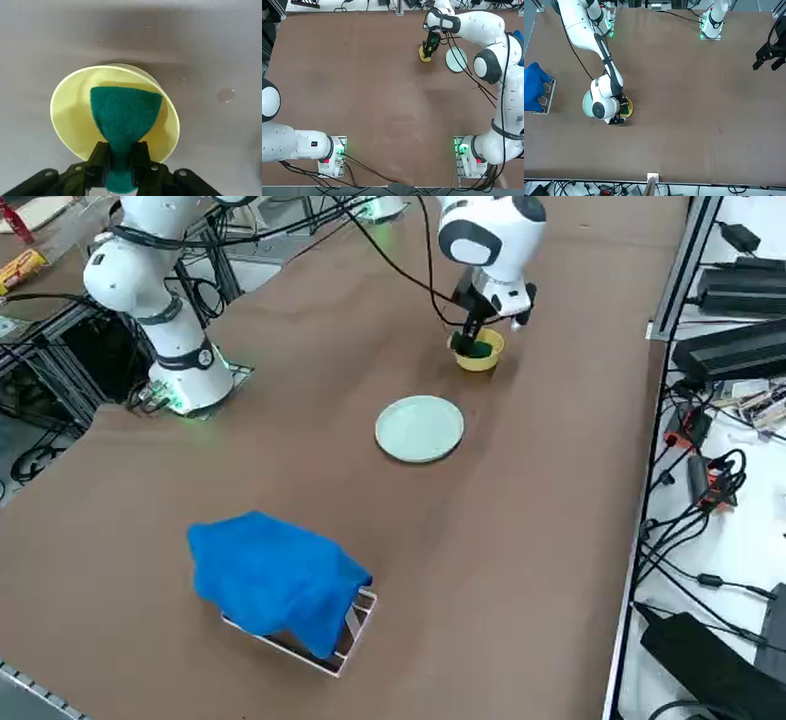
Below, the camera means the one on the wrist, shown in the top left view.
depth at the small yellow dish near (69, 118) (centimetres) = 16.6
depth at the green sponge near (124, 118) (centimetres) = 12.6
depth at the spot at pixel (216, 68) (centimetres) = 15.0
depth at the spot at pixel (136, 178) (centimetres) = 10.7
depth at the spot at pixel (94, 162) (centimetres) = 10.7
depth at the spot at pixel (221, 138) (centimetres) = 18.6
